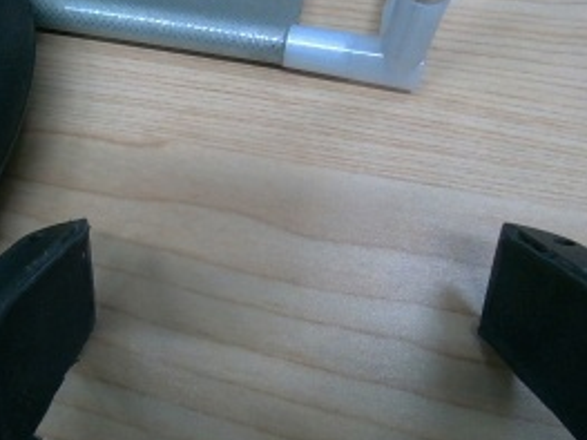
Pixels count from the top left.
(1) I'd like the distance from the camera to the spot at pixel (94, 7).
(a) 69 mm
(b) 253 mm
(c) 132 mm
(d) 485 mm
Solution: (c)
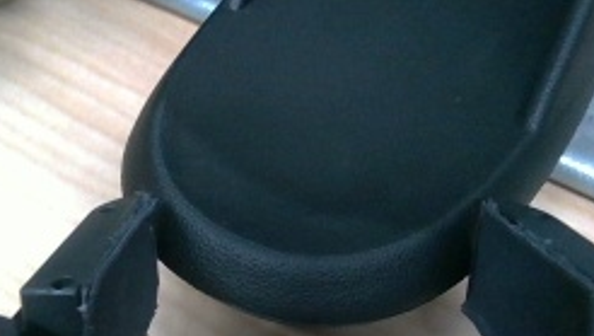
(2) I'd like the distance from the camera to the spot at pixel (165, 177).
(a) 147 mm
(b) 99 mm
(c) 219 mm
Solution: (b)
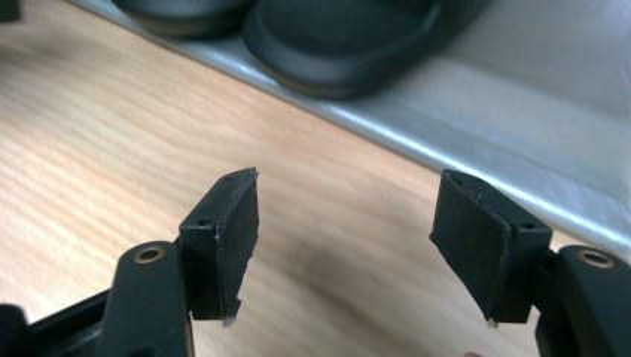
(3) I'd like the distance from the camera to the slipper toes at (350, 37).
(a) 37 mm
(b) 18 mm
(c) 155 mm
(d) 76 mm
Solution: (c)
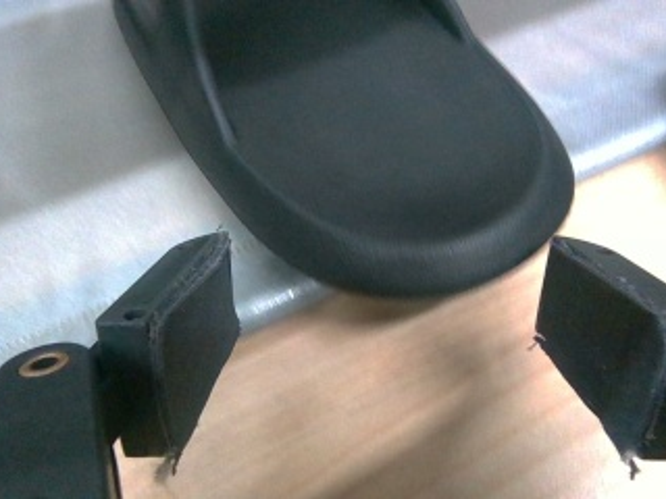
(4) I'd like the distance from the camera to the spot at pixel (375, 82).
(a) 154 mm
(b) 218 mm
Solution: (a)
